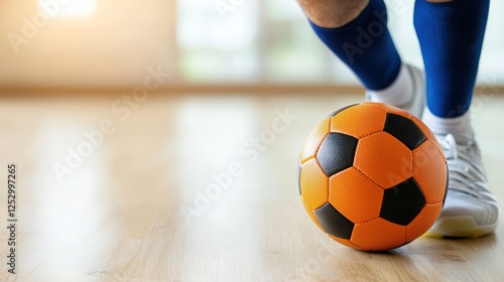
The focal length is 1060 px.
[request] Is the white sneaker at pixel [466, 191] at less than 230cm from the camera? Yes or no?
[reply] yes
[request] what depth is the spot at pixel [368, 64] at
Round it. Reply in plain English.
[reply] The spot at pixel [368, 64] appears at a camera distance of 181cm.
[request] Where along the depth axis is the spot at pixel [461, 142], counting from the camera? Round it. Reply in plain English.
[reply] The spot at pixel [461, 142] is at a depth of 170cm.
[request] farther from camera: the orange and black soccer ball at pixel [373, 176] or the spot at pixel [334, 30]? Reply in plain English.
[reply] In this photo, of the orange and black soccer ball at pixel [373, 176] and the spot at pixel [334, 30], the more distant one is the spot at pixel [334, 30].
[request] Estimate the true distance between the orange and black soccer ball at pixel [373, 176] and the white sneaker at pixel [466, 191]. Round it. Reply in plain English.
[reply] The distance of the orange and black soccer ball at pixel [373, 176] from the white sneaker at pixel [466, 191] is about 25cm.
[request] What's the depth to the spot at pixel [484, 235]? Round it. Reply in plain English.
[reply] The z-distance from the camera to the spot at pixel [484, 235] is 162cm.
